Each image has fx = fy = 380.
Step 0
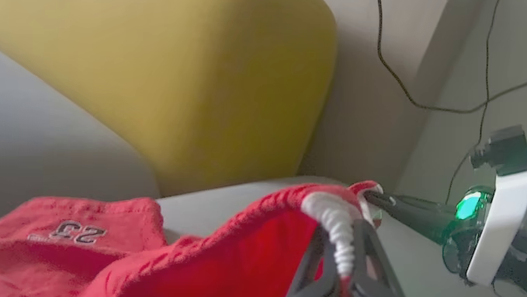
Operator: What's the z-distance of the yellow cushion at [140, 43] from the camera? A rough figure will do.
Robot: 0.69m
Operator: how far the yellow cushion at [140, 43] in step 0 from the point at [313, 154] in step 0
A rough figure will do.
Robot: 0.39m
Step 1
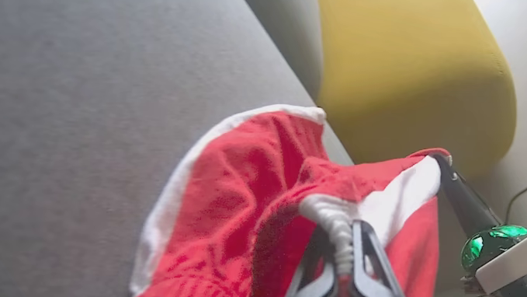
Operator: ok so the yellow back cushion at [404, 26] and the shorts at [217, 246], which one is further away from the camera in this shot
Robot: The yellow back cushion
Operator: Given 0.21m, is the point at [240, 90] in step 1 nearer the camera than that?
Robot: No
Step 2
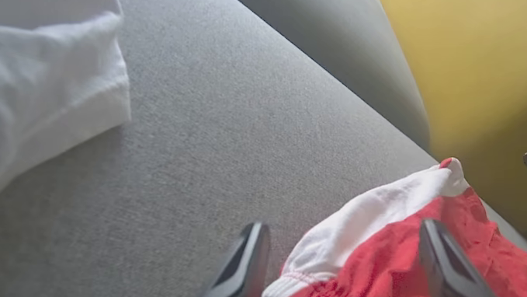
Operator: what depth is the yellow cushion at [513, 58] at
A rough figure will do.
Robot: 0.68m
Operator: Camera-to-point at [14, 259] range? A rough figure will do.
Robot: 0.12m
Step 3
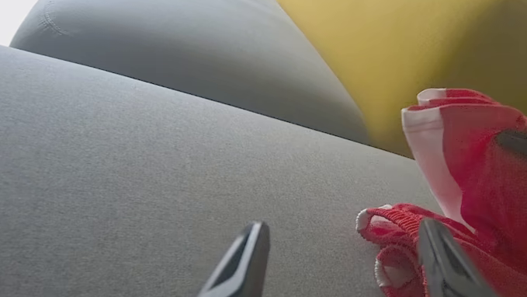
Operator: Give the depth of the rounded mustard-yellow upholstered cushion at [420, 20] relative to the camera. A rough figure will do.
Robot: 0.74m
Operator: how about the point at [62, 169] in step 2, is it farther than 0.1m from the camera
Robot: Yes
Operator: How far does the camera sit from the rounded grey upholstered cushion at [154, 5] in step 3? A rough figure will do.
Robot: 0.69m
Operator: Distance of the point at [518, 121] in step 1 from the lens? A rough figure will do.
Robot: 0.83m
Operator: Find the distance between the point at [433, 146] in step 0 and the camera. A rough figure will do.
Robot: 0.87m
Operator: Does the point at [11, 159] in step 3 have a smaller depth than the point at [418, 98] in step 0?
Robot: Yes
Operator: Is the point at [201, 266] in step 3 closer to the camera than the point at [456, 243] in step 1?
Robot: Yes
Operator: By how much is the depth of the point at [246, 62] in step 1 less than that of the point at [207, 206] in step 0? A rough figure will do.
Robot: 0.19m
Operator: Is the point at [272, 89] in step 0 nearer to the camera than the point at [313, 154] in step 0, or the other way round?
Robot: The point at [272, 89] in step 0
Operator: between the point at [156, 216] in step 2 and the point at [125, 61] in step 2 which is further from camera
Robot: The point at [125, 61] in step 2
